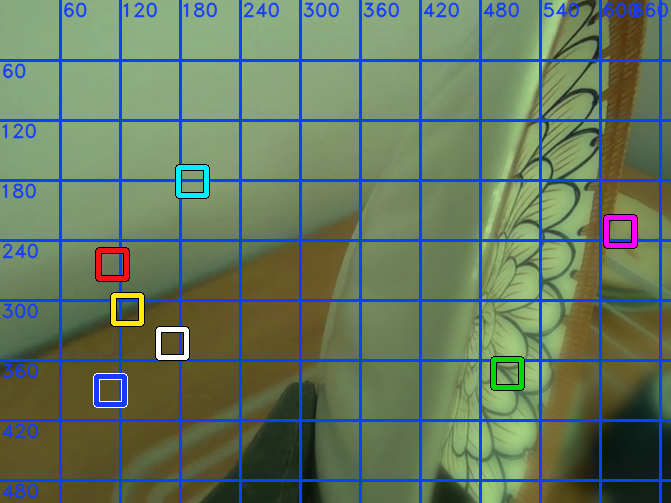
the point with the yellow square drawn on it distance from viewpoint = 48 centimeters
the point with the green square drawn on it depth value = 17 centimeters
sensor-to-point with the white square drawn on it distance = 45 centimeters
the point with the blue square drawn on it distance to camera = 40 centimeters
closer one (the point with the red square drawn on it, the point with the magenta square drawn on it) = the point with the red square drawn on it
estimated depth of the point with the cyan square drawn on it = 44 centimeters
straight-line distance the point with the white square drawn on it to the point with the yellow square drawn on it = 8 centimeters
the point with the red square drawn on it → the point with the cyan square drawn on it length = 12 centimeters
